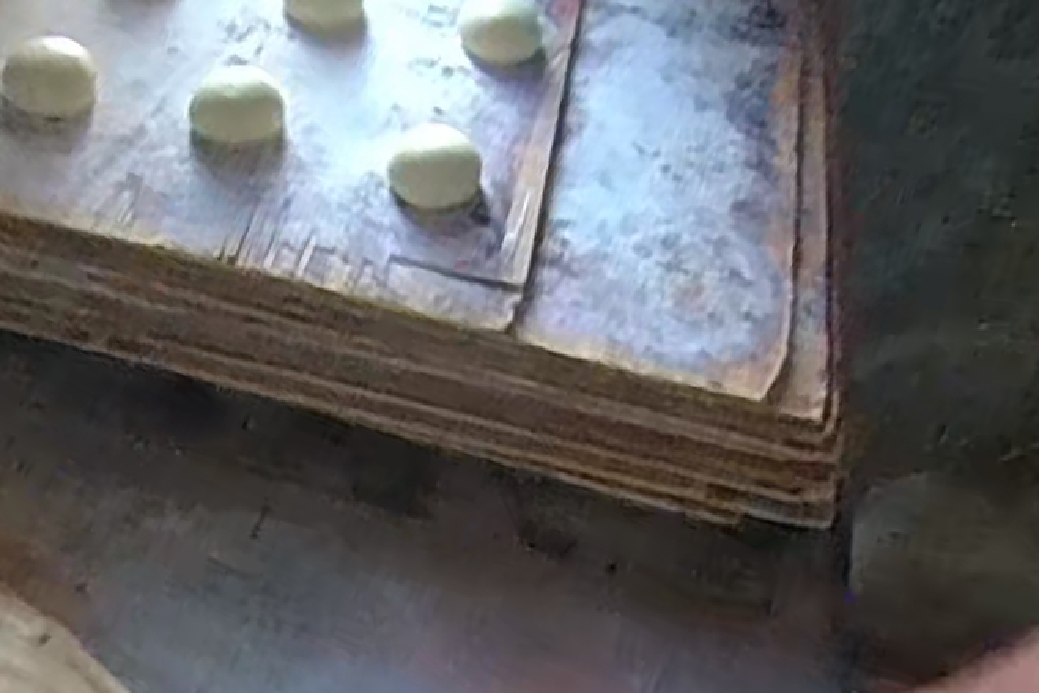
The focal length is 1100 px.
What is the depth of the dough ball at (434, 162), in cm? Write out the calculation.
Edge pixels: (386, 166), (482, 166)
Physical size ≈ 4.7 cm
Size in pixels = 482 − 386 = 96 px
Depth = focal length × physical size ÷ size in pixels = 1100 × 4.7 ÷ 96 = 53.9 cm
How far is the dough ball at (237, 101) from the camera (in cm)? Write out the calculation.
Edge pixels: (188, 106), (286, 106)
Physical size ≈ 4.8 cm
Size in pixels = 286 − 188 = 98 px
Depth = focal length × physical size ÷ size in pixels = 1100 × 4.8 ÷ 98 = 53.9 cm
